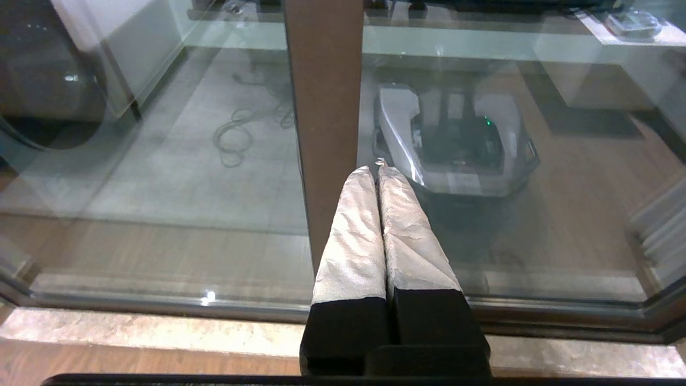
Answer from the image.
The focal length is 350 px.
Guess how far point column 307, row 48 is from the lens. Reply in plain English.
In this image, the depth of point column 307, row 48 is roughly 16.3 cm.

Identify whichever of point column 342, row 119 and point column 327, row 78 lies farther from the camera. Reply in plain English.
Between point column 342, row 119 and point column 327, row 78, the more distant from the lens is point column 342, row 119.

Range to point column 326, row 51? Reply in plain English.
The estimated depth of point column 326, row 51 from the camera is 16.5 cm.

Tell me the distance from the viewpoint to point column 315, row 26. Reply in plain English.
The camera is separated from point column 315, row 26 by 15.5 cm.

